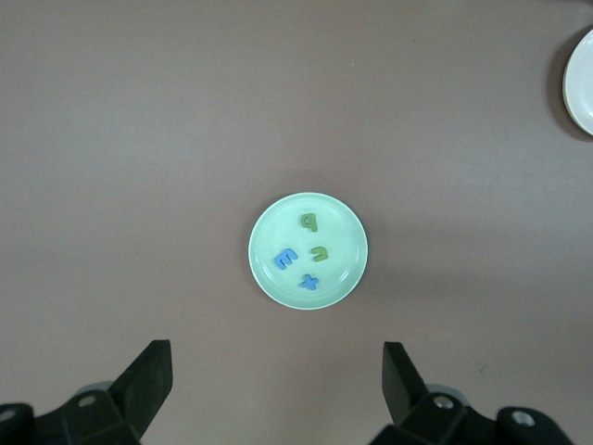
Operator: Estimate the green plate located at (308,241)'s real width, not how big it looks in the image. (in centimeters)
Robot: 20.0 centimeters
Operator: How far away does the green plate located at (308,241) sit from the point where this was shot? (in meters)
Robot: 0.621 meters
